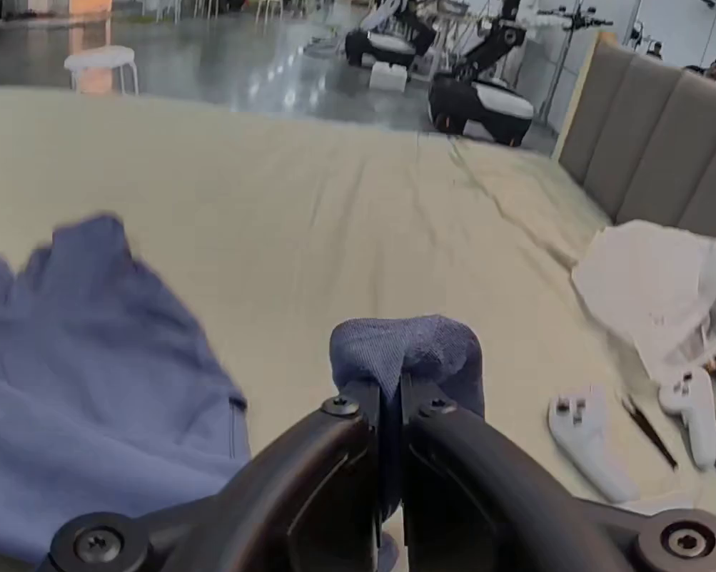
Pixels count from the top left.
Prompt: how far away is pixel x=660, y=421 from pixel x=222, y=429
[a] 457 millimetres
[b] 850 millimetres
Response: [a] 457 millimetres

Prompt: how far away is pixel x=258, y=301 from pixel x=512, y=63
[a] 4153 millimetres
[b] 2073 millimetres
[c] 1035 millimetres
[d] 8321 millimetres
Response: [a] 4153 millimetres

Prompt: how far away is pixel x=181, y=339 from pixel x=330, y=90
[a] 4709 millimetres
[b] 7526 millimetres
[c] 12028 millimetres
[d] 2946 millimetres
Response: [d] 2946 millimetres

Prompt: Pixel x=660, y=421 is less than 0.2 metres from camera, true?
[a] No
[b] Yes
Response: [a] No

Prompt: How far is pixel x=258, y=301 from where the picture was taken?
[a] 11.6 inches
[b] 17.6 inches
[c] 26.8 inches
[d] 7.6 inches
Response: [b] 17.6 inches

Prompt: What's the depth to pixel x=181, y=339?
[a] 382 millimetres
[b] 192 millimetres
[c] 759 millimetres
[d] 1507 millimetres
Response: [a] 382 millimetres

